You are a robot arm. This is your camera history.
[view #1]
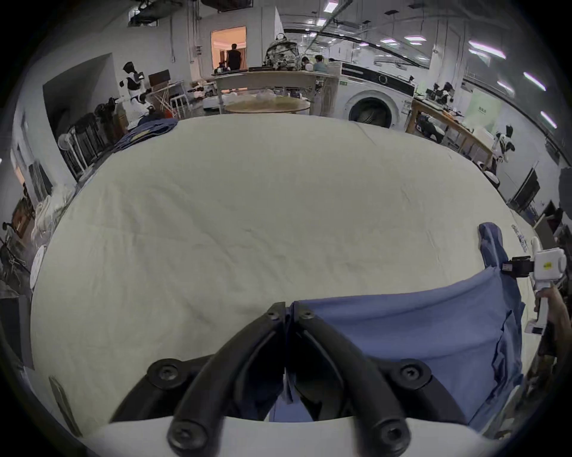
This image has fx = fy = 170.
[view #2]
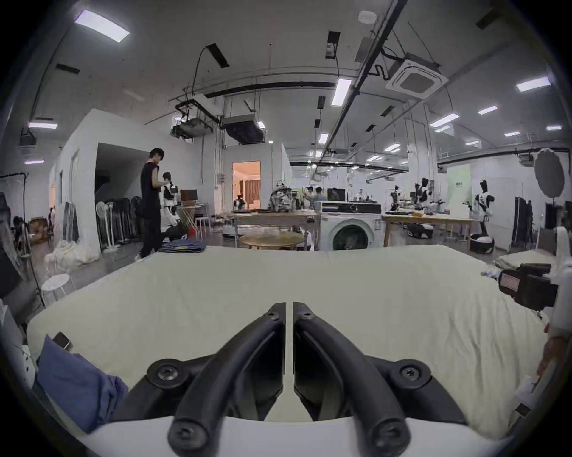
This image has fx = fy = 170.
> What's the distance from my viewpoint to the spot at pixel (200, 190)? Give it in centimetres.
562.1 centimetres.
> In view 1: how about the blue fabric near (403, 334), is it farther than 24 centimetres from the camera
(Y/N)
N.
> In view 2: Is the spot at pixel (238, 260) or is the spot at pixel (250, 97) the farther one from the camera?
The spot at pixel (250, 97).
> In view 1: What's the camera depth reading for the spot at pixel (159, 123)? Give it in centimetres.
45.4 centimetres.
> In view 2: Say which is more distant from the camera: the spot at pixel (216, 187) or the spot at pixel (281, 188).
The spot at pixel (216, 187).
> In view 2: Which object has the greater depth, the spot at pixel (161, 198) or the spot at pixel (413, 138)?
The spot at pixel (413, 138).
